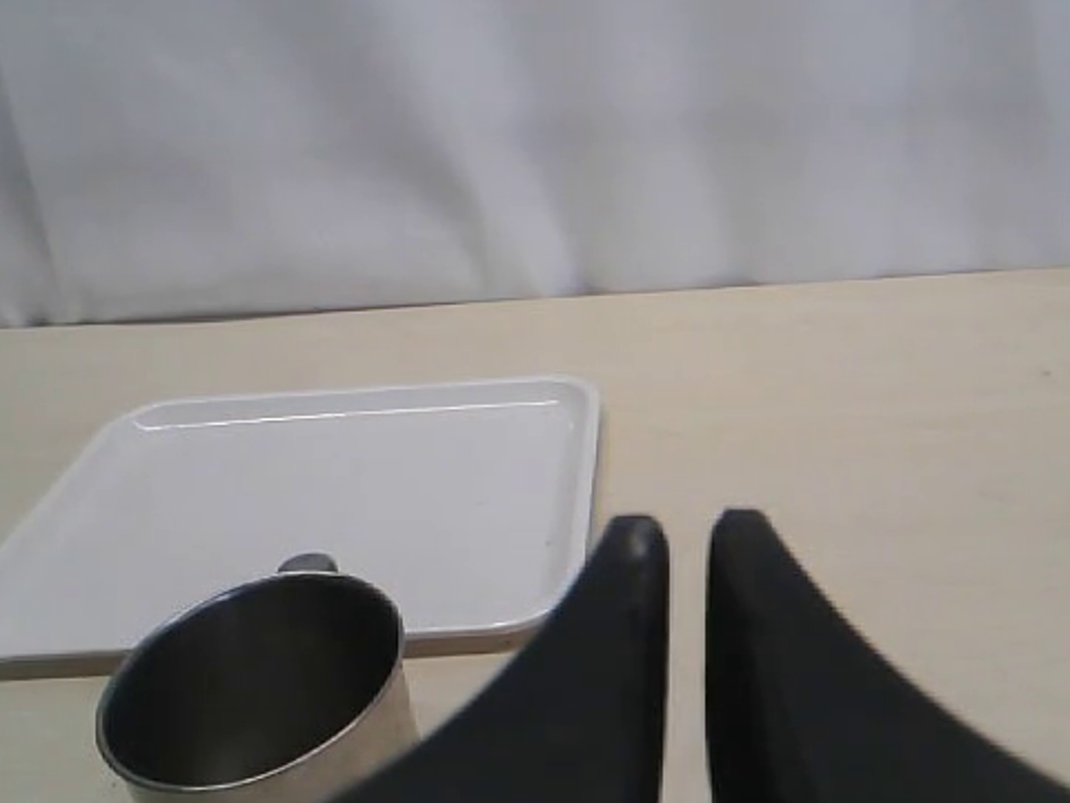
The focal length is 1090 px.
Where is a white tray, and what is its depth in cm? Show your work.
Pixel: (446, 492)
Endpoints: (10, 536), (590, 503)
Size in pixels = sqrt((590 - 10)^2 + (536 - 503)^2) = 581 px
Actual size: about 27.6 cm
Distance = focal length * actual size / size in pixels = 1090 * 27.6 / 581 = 51.8 cm
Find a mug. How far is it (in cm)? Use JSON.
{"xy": [263, 699], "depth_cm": 35.8}
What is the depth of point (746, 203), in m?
0.706
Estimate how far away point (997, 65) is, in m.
0.657
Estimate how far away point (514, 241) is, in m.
0.722
